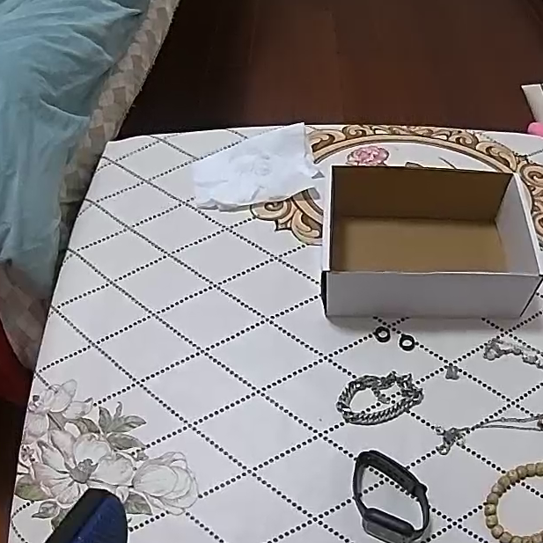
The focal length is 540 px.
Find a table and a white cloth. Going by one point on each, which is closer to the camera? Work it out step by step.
Table: at (183, 355), depth ≈ 45.7 cm
White cloth: at (258, 167), depth ≈ 55.5 cm
Compare the depths: 45.7 < 55.5
Closer to the camera: table
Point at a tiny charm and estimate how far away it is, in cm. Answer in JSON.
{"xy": [451, 370], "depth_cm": 45.6}
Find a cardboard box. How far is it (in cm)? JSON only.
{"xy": [429, 302], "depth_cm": 45.5}
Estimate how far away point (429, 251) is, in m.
0.512
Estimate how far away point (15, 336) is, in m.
0.556
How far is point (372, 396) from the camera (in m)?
0.443
